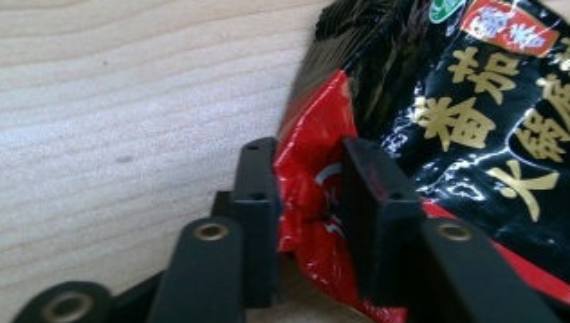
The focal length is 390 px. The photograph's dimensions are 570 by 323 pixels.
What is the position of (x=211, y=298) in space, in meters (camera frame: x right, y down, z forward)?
(-0.010, 0.019, 0.054)

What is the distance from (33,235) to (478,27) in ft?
0.46

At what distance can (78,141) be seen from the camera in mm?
104

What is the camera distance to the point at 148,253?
0.10 metres

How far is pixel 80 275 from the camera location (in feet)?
0.31

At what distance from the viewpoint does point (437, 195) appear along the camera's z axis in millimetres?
101

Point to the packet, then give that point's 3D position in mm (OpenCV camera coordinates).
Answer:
(502, 105), at (63, -16, 115)

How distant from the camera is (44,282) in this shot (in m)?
0.09

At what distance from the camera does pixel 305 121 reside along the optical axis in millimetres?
89

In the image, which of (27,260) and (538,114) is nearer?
(27,260)

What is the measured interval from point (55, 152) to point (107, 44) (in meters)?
0.04

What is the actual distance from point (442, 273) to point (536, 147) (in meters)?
0.07

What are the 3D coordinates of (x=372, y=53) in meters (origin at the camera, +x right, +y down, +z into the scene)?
(0.022, -0.027, 0.098)

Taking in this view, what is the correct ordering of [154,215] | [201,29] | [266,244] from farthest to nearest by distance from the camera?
[201,29], [154,215], [266,244]

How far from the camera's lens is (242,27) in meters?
0.13

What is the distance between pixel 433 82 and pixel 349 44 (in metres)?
0.03

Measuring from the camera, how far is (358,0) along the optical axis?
0.12 metres

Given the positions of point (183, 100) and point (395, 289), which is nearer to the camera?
point (395, 289)
